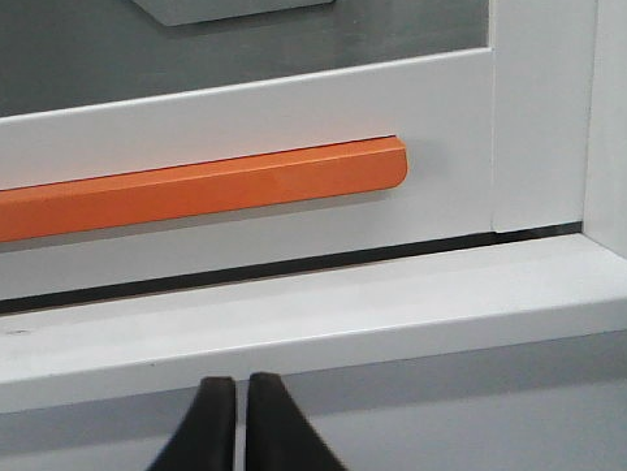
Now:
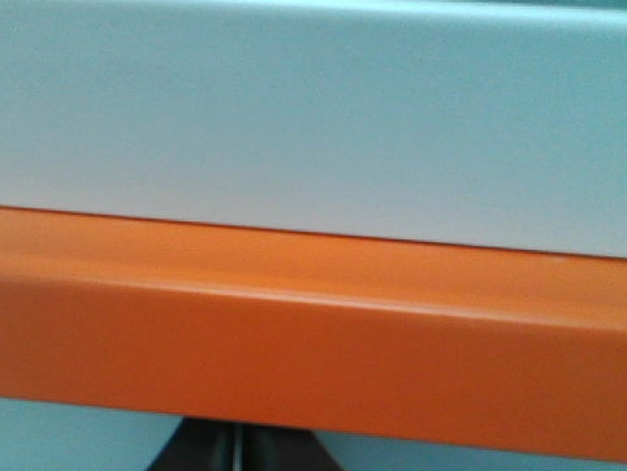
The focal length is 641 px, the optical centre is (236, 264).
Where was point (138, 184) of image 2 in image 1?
[119, 152]
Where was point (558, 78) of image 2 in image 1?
[234, 93]
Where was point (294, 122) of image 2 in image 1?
[165, 121]
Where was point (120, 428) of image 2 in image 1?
[128, 253]
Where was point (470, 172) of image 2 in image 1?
[222, 126]
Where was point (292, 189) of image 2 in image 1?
[169, 143]
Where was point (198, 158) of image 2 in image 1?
[137, 139]
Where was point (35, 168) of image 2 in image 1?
[83, 154]
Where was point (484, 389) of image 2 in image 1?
[233, 183]
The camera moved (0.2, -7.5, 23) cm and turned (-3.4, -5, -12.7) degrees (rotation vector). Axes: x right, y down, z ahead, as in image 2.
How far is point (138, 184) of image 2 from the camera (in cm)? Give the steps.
Same point in image 1: (119, 152)
Lens distortion: small
With the camera's turn undone = (119, 152) rotated by (3.4, 5, 12.7) degrees = (206, 97)
Parallax in y = 97 − 184 = -87 px
Pixels from centre = 97 − 264 = -167 px
Depth = (focal length × move down − pixels from centre × move ahead) ÷ parallax = (641 × (-7.5) − (-167) × 23) ÷ (-87) = (-4807.5 − (-3841)) ÷ (-87) = -966.5 ÷ (-87) = 11.1 cm
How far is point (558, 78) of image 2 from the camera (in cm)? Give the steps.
Same point in image 1: (234, 93)
Lens distortion: small
With the camera's turn undone = (234, 93) rotated by (3.4, 5, 12.7) degrees = (333, 61)
Parallax in x = 333 − 558 = -225 px
Pixels from centre = 333 − 236 = 97 px
Depth = (focal length × move right − pixels from centre × move ahead) ÷ parallax = (641 × 0.2 − 97 × 23) ÷ (-225) = (128.2 − 2231) ÷ (-225) = -2102.8 ÷ (-225) = 9.3 cm
